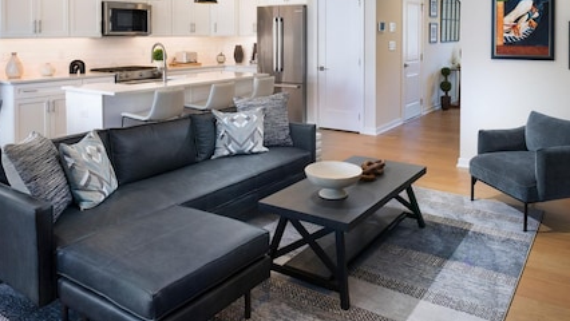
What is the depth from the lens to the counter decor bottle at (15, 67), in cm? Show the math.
Edges: (13, 51), (13, 79)
Real size across the view ≈ 33.1 cm
Apparent size = 79 − 51 = 28 px
Focal length ≈ 490 px
Distance from the camera = focal length × real size ÷ apparent size = 490 × 33.1 ÷ 28 = 579.2 cm
